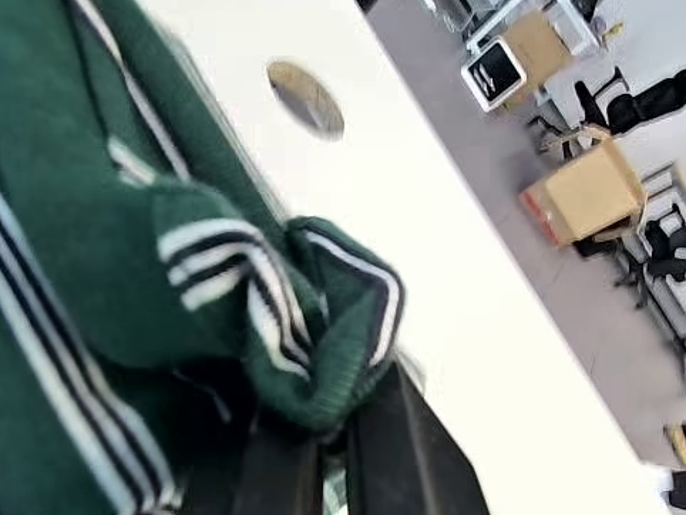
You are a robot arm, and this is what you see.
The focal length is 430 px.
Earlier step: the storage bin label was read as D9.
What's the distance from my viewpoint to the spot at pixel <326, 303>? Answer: About 2.9 in.
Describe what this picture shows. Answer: A dark gripper is at a bunched-up green fabric item with black and white stripes on a white table, with boxes and chairs in the room beyond.
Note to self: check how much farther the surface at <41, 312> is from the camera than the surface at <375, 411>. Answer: 1.2 in behind.
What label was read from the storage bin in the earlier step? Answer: D9
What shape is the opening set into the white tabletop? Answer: The opening is round, looking oval from this angle.
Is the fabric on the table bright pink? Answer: No, it isn't.
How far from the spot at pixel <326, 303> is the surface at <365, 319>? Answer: About 0.4 in, straight-line.
